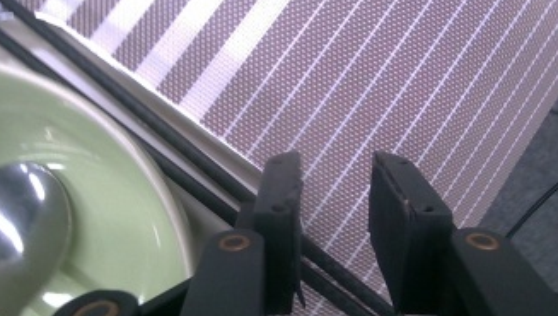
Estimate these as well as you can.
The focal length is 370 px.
distance camera the surface at x=523, y=108
Measure in m.
I'd say 0.184 meters.
How far does the black chopsticks at x=197, y=183 sit from the striped mat at x=417, y=62, in m?
I'd say 0.109 meters.
Work out how far the surface at x=323, y=50 is from the surface at x=99, y=255. Measure in m.
Close to 0.123 meters.
Let me know the depth of the surface at x=550, y=84. Measure in m.
It's about 0.190 meters away.
Distance of the surface at x=523, y=108 relative to the surface at x=550, y=84, in m?
Looks like 0.025 meters.
Depth of the striped mat at x=417, y=62 from the viewer, in m?
The depth is 0.163 meters.
Find the distance between the surface at x=323, y=50 and the camera. Measure in m.
Roughly 0.162 meters from the viewpoint.
